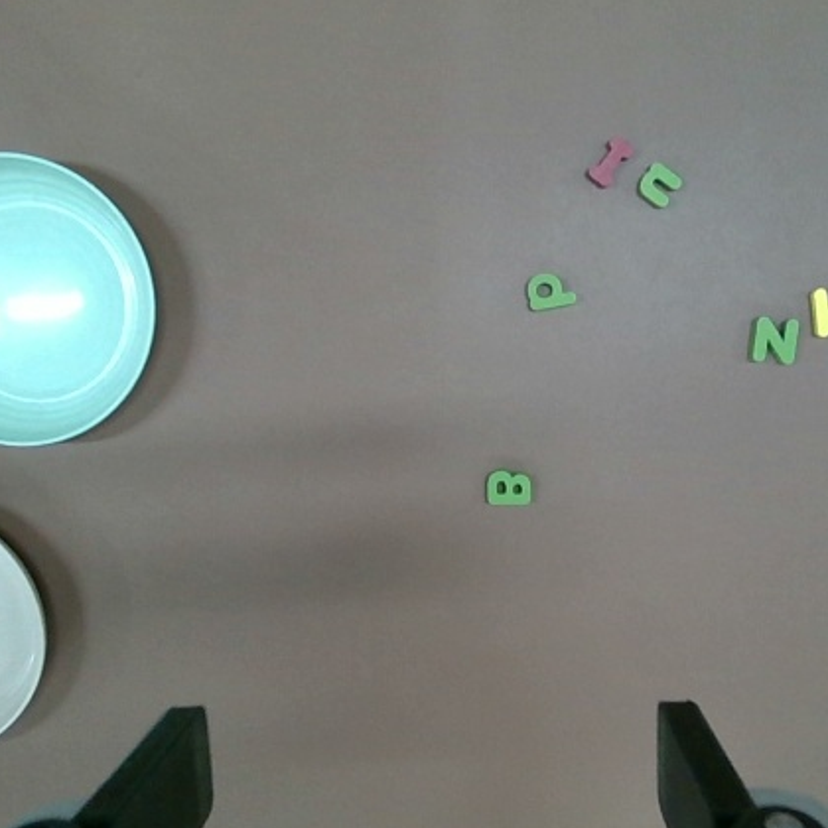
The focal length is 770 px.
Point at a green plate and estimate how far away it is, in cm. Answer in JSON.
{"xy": [10, 280], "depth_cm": 53.7}
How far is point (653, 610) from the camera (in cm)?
56.6
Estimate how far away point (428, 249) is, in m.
0.534
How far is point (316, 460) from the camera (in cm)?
55.5
